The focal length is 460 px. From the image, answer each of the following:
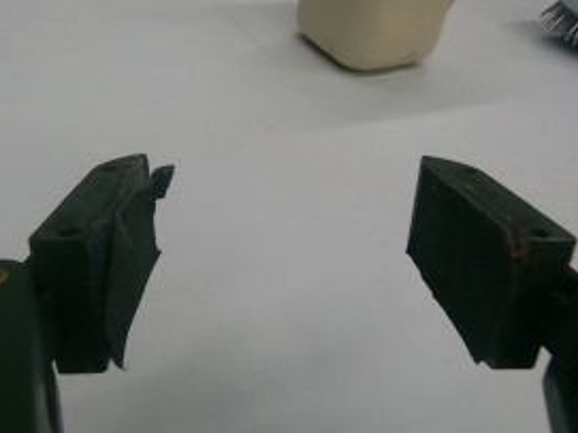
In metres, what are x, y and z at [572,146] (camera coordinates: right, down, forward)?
(0.171, -0.042, 0.289)

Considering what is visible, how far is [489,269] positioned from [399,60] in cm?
25.5

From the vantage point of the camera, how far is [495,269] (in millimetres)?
86

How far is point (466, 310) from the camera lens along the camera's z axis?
96mm

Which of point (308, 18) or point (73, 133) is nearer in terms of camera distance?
point (73, 133)

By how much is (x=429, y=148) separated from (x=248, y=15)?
0.610 ft

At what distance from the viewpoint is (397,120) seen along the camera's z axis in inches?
10.90

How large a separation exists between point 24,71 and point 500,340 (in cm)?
26.9

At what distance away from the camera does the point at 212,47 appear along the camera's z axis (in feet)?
1.01

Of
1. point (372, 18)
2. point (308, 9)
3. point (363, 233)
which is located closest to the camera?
point (363, 233)

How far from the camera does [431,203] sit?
10.6cm

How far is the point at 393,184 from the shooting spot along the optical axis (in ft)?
0.76

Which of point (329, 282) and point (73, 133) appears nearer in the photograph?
point (329, 282)

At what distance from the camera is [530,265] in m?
0.08

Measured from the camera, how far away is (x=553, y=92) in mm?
340

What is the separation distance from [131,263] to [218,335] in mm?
71

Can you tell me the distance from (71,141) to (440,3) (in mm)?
234

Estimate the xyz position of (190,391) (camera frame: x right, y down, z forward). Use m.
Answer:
(-0.030, 0.053, 0.139)

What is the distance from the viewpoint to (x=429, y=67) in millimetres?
338

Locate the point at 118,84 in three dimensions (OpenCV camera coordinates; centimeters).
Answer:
(-9.6, -7.5, 25.6)

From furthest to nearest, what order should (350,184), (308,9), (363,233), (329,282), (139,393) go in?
(308,9), (350,184), (363,233), (329,282), (139,393)

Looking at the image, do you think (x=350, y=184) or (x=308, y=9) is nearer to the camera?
(x=350, y=184)

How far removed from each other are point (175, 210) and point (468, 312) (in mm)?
131
